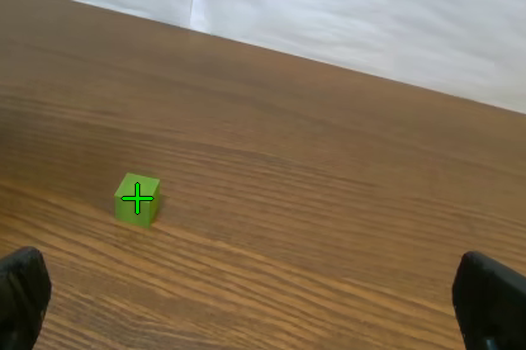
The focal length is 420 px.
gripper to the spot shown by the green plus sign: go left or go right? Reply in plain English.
Pretty sure it's left.
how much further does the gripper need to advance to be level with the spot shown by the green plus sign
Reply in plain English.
About 0.176 m, forward only.
